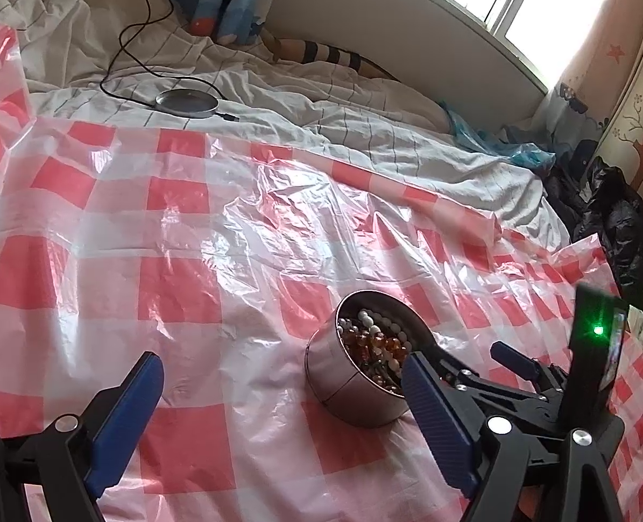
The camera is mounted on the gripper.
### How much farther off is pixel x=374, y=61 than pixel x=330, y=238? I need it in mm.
563

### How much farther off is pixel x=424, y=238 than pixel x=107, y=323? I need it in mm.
269

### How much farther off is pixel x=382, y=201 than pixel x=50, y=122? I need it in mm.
188

